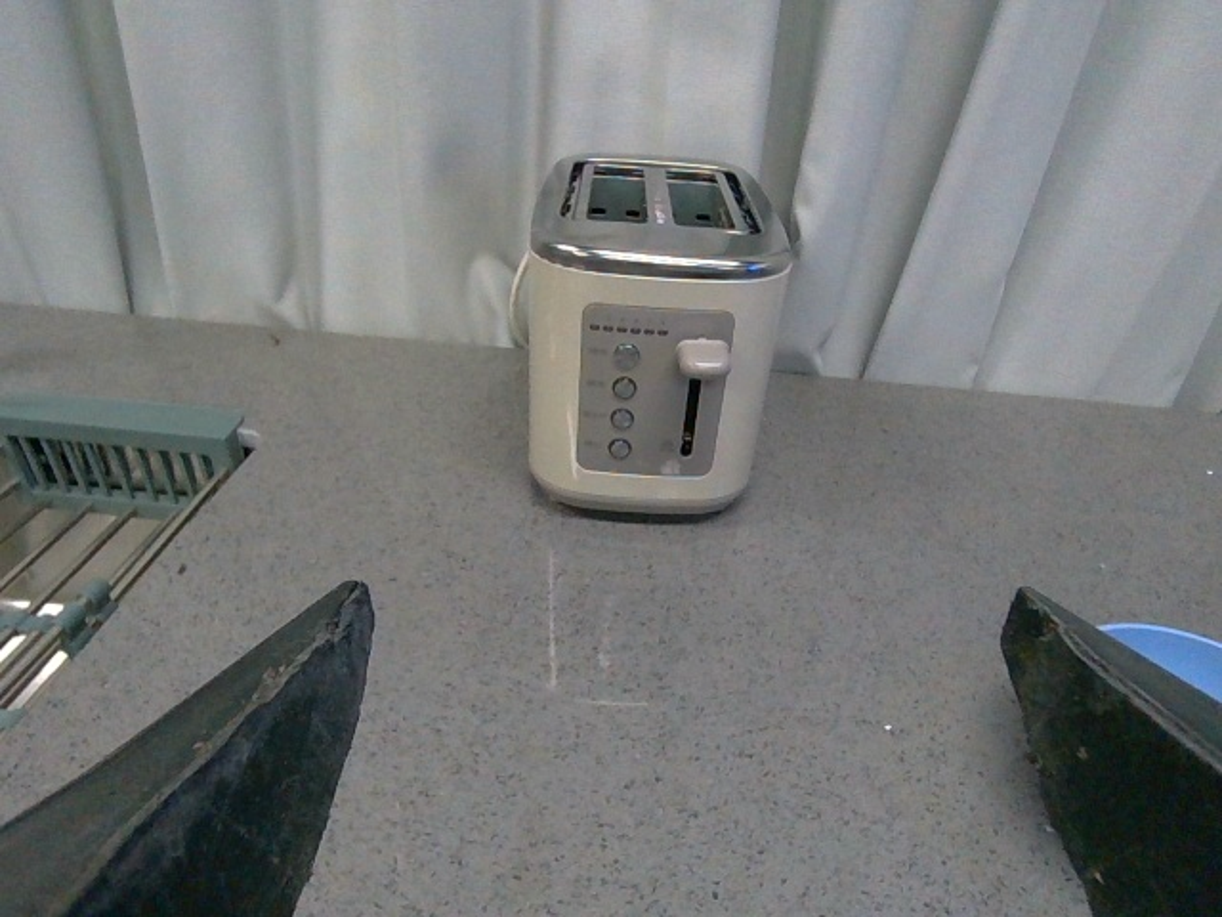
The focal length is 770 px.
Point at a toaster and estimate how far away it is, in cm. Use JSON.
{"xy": [655, 268], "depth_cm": 41.0}
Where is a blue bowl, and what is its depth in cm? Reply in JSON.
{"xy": [1186, 654], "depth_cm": 36.9}
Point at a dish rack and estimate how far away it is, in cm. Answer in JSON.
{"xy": [104, 478], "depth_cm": 60.8}
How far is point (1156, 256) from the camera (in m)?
0.626
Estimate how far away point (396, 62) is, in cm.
59.3
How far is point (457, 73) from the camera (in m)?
0.601
